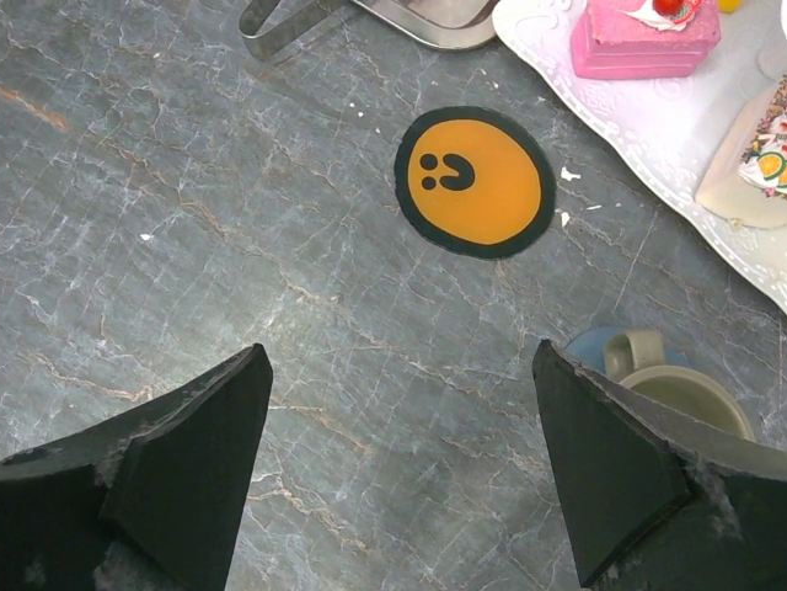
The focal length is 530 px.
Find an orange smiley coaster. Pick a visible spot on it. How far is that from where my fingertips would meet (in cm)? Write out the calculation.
Where the fingertips would meet: pixel (401, 357), depth: about 15.0 cm
Orange smiley coaster: pixel (475, 181), depth: about 28.5 cm
Ahead = object depth - fingertip depth = 28.5 - 15.0 = 13.5 cm
Right of the fingertips: about 3.8 cm
Down from the fingertips: about -7.9 cm
Distance = sqrt(ahead^2 + right^2 + down^2) = sqrt(13.5^2 + 3.8^2 + (-7.9)^2) = 16.1 cm
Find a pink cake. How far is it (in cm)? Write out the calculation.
Location: (638, 37)
Edge pixels: (571, 40), (718, 40)
Size in the image = 718 - 571 = 147 px
Real size: about 7.2 cm
Distance = focal length * real size / size in the image = 530 * 7.2 / 147 = 26.0 cm
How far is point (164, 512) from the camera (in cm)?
8.5
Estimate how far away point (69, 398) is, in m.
0.26
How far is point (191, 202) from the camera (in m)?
0.28
